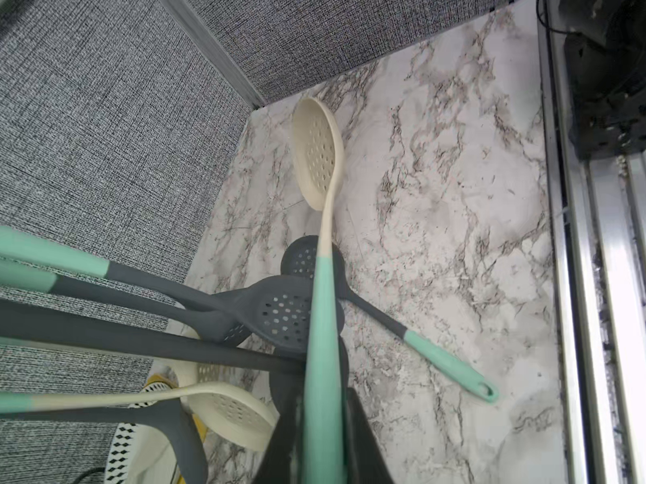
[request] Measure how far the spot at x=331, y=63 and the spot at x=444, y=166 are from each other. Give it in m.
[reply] About 0.489 meters.
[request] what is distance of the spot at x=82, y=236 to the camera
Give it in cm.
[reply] About 52.6 centimeters.
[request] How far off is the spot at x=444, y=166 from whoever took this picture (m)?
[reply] About 0.416 meters.
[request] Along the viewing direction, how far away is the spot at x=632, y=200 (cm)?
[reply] About 29.2 centimeters.
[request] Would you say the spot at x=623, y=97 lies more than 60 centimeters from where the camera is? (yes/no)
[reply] No.
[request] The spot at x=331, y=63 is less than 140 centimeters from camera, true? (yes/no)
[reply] Yes.
